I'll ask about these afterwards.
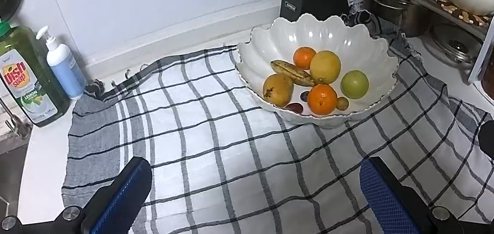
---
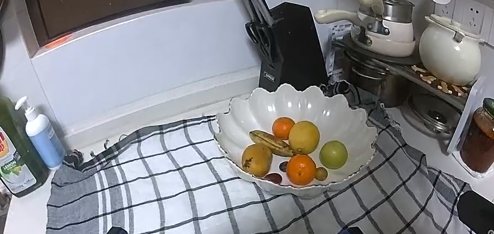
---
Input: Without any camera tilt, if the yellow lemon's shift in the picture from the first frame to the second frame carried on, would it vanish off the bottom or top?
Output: bottom
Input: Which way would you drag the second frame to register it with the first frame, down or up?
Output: up
